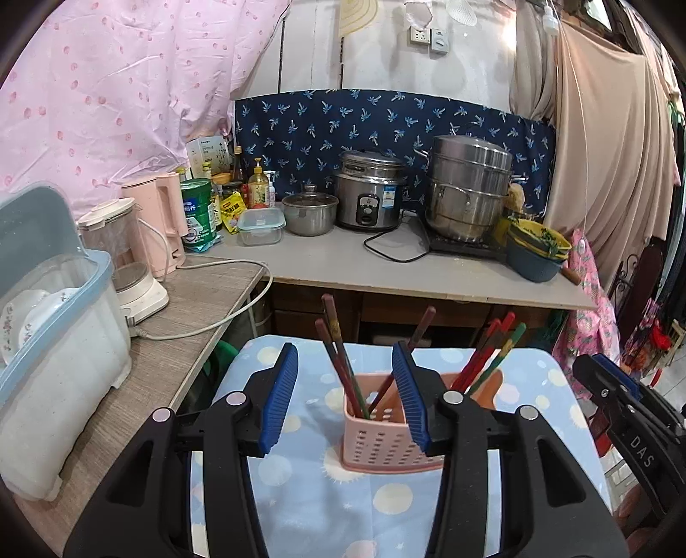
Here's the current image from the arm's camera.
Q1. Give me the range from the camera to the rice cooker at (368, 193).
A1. 815 millimeters

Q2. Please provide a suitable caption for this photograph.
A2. A robotic gripper approaches a pink basket of sticks in a household kitchen.

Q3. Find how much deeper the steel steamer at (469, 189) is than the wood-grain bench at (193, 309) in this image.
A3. 226 millimeters

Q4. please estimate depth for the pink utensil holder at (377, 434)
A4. 228 millimeters

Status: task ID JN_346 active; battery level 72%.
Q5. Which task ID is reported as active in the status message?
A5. The active task ID is JN_346.

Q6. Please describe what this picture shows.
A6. The picture shows a home kitchen in which black grippers with blue fingertips face a pink basket of coloured sticks on a polka-dot tablecloth, with cookware and appliances on the counters behind.

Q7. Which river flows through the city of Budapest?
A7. The Danube

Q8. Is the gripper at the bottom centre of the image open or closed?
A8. The gripper is open.

